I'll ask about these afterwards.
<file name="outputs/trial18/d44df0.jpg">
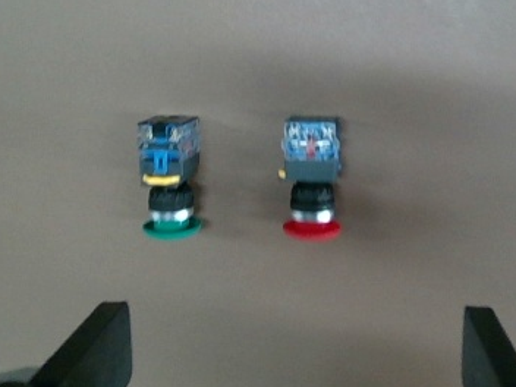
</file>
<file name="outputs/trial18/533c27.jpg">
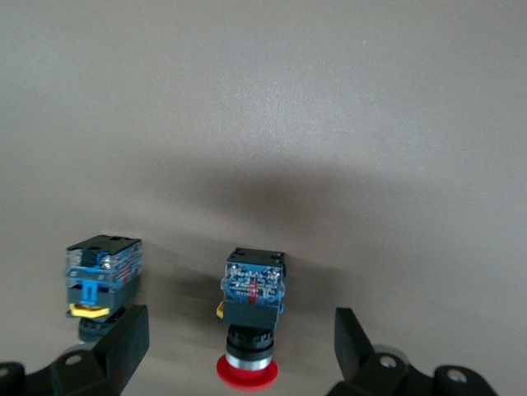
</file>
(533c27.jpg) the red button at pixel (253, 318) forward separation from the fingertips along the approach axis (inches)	0.7
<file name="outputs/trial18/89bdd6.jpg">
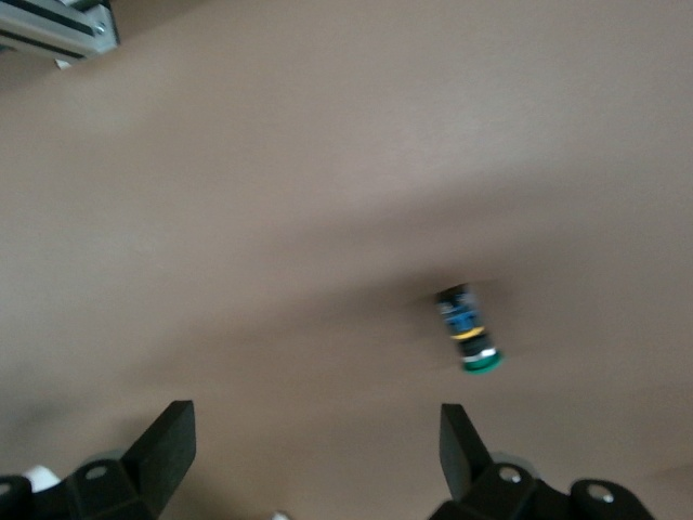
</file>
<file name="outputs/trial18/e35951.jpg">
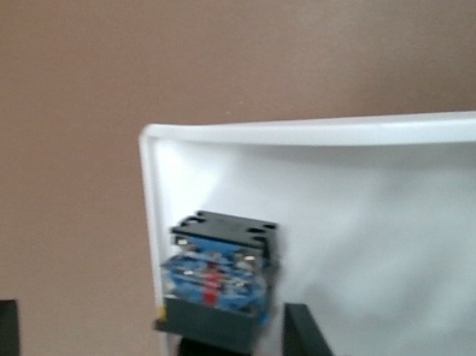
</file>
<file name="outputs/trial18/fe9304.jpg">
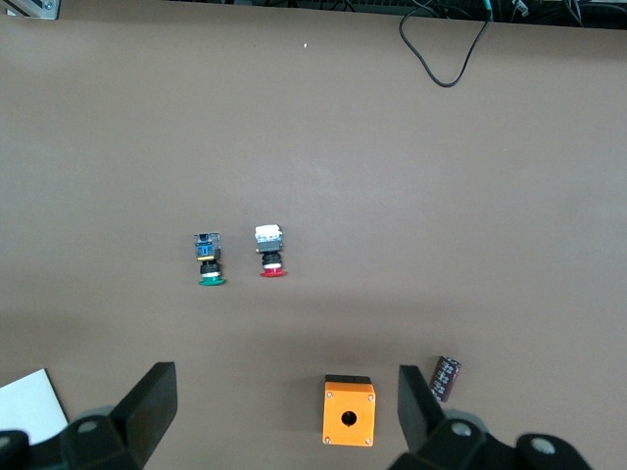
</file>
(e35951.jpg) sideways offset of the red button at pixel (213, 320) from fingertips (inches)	0.8 right
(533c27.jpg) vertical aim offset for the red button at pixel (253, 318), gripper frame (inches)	0.4 down
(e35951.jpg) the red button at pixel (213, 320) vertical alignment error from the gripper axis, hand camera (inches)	0.1 down
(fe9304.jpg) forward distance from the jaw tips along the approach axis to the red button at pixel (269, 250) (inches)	16.2
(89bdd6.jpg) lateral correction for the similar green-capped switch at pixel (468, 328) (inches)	4.7 right
